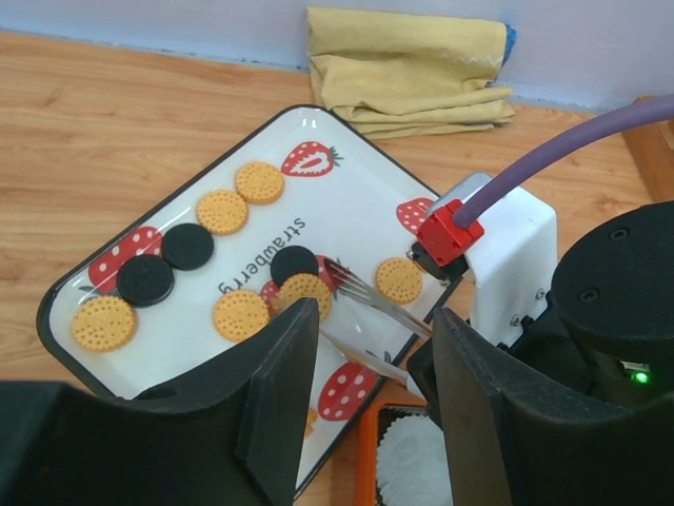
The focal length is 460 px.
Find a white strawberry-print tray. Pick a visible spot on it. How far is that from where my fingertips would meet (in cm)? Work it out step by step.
Where the fingertips would meet: pixel (373, 314), depth ~ 14.9 cm
White strawberry-print tray: pixel (353, 202), depth ~ 48.6 cm
Ahead = object depth - fingertip depth = 48.6 - 14.9 = 33.7 cm
Right of the fingertips ~ -2.3 cm
Down from the fingertips ~ -7.6 cm
Distance = sqrt(ahead**2 + right**2 + down**2) = sqrt(33.7**2 + (-2.3)**2 + (-7.6)**2) = 34.6 cm
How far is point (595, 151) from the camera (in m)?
0.61
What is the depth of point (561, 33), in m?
0.55
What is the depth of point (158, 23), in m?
0.51
